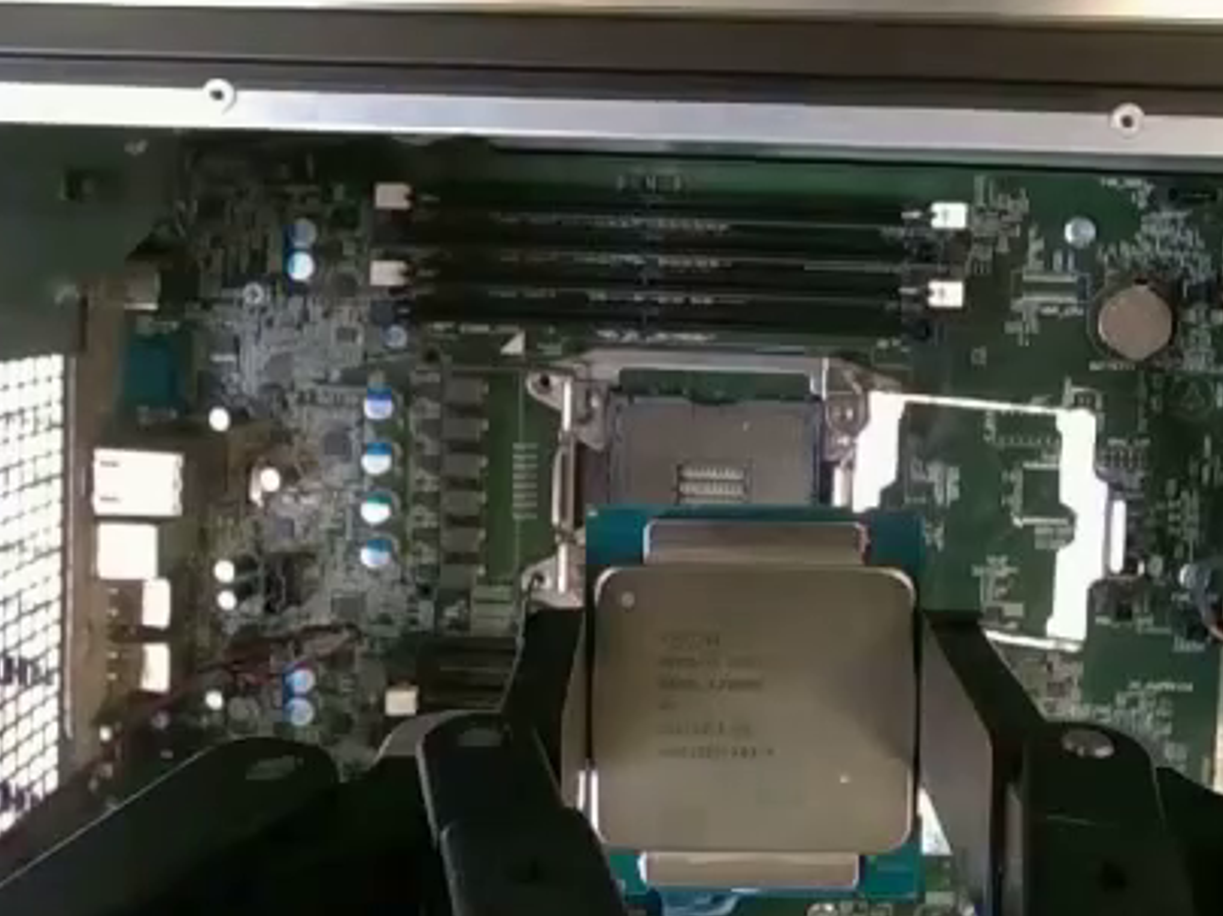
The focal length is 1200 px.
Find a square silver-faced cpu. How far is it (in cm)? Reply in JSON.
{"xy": [751, 683], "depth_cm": 15.9}
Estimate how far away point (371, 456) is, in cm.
32.7
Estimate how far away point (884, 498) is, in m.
0.33
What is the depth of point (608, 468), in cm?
33.3
